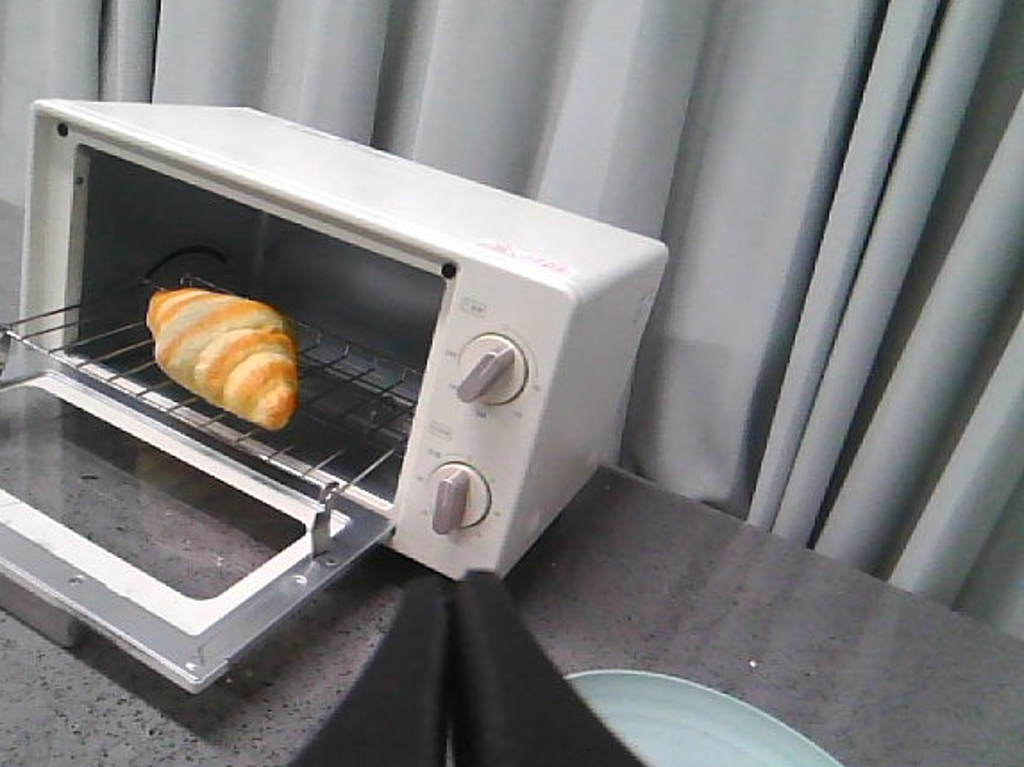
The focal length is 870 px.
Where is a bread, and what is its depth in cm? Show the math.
Location: (227, 347)
Edge pixels: (202, 396), (247, 301)
Apparent size = √((247 - 202)² + (396 - 301)²) = 105 px
True size ≈ 6.3 cm
Distance from the camera = focal length × true size / apparent size = 870 × 6.3 / 105 = 52.2 cm
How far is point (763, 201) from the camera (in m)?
0.660
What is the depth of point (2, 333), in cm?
56.9
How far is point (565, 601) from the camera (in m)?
0.542
